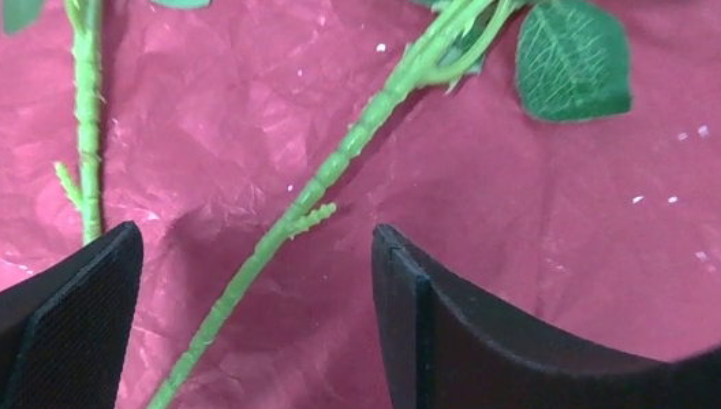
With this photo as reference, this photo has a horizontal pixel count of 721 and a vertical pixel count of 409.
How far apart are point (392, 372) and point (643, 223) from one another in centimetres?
8.9

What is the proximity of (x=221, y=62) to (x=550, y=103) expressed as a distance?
0.092 metres

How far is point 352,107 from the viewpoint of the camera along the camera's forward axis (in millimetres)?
167

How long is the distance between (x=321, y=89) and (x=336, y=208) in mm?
34

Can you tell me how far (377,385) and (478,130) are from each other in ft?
0.248

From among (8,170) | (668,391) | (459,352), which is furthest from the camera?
(8,170)

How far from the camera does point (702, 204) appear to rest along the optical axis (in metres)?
0.171

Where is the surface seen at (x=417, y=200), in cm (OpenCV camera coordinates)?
(1.5, -0.1, 16.8)

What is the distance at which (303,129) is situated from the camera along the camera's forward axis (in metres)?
0.166

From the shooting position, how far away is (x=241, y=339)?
166 mm

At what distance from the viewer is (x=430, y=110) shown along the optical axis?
168mm

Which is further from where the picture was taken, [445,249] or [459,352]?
[445,249]

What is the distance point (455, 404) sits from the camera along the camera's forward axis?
0.080 metres

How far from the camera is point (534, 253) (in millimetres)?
169

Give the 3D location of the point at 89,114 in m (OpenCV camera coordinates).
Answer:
(-0.076, -0.025, 0.156)

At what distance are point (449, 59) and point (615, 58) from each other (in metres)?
0.046

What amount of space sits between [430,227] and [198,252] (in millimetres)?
66

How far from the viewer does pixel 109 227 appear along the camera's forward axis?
163 mm

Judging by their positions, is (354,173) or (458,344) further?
(354,173)

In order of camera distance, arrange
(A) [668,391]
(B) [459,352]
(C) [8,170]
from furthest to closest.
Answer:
(C) [8,170]
(B) [459,352]
(A) [668,391]

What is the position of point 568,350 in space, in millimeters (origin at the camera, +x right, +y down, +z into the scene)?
(24, 17, 75)

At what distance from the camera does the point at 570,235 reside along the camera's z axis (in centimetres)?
17.0
